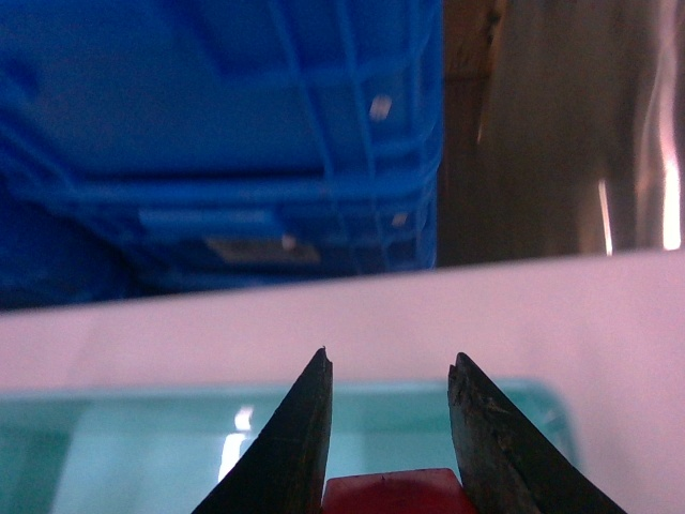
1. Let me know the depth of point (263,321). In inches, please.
about 11.5 in
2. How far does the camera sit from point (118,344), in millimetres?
about 303 mm
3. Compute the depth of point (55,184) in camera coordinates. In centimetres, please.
about 30.6 cm
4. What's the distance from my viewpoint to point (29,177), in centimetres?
about 30.2 cm
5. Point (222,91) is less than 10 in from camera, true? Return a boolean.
true
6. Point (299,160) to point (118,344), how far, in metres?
about 0.183 m
